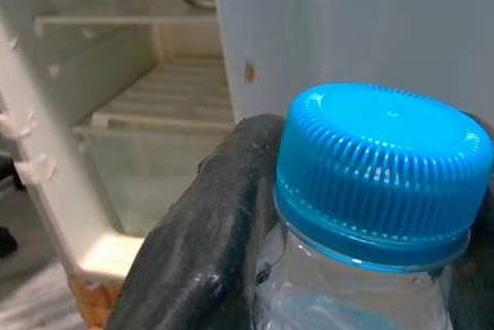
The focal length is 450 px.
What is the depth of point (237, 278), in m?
0.056
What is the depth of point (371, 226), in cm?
6.0
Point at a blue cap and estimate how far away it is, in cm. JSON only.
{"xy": [384, 168], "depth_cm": 5.9}
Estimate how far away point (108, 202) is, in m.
0.779
